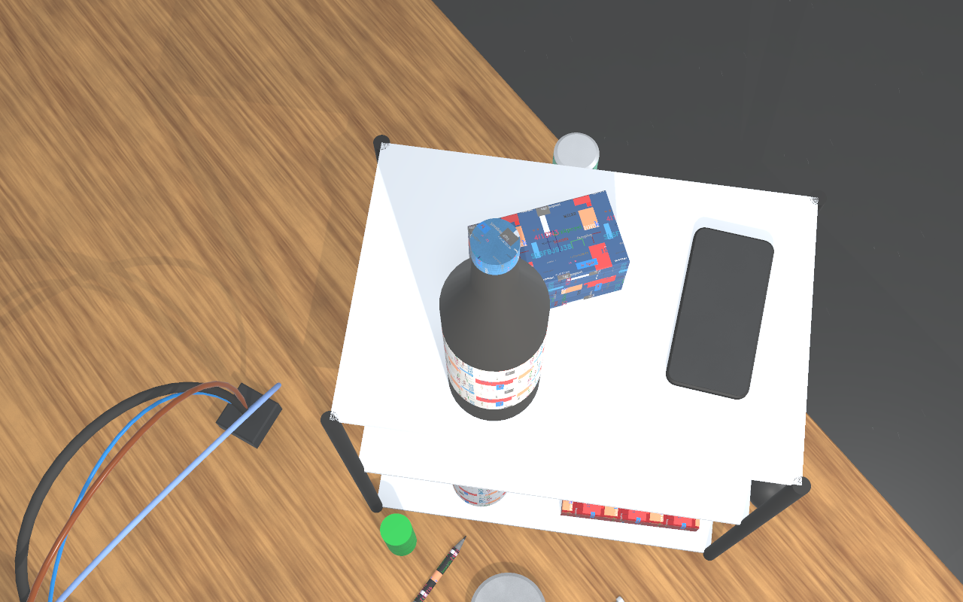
If I'm looking through this camera, how far away is the phone near x=720, y=314, in m? Roughly is fine. Just the number.
=> 1.0
What depth would a depth sensor at the camera report for the bottle near x=494, y=325, in m? Roughly is fine. Just the number.
=> 0.8
I'd like the distance from the camera to the cylinder near x=398, y=534. [m] Roughly is fine. Just the number.
=> 1.3
